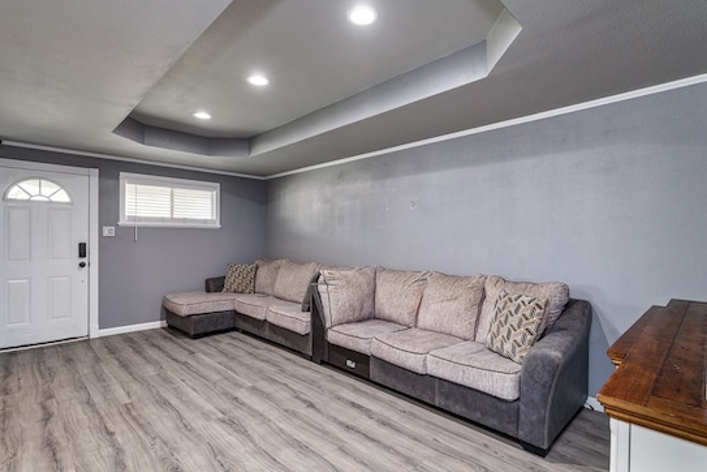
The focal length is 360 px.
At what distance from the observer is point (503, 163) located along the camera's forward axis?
3.23 m

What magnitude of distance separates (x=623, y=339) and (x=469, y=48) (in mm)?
1971

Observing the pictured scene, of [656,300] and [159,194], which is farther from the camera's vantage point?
[159,194]

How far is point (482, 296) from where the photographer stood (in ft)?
10.3

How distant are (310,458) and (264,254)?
15.0 feet

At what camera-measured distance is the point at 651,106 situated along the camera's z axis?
2.43 meters

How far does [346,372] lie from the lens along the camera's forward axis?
11.5ft

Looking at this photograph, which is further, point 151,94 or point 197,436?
point 151,94

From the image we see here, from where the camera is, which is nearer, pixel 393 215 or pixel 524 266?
pixel 524 266

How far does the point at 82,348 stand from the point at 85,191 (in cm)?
196

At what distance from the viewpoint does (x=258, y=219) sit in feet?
21.0

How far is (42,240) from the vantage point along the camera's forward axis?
14.7ft

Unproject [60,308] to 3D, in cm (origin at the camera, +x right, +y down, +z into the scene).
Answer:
(-361, 89, 460)

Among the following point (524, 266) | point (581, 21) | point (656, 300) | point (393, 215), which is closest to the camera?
point (581, 21)

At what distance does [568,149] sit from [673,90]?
0.71 meters

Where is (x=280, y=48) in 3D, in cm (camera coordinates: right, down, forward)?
(-49, -129, 250)

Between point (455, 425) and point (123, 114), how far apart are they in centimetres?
369

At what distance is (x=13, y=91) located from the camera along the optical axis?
274 cm

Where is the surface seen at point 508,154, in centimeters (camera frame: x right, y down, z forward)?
(141, -74, 320)

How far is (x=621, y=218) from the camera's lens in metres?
2.55

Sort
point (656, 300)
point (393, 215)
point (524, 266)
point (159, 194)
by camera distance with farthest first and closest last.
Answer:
point (159, 194), point (393, 215), point (524, 266), point (656, 300)

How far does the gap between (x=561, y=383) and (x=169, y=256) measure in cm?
516

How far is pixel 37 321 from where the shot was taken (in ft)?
14.7
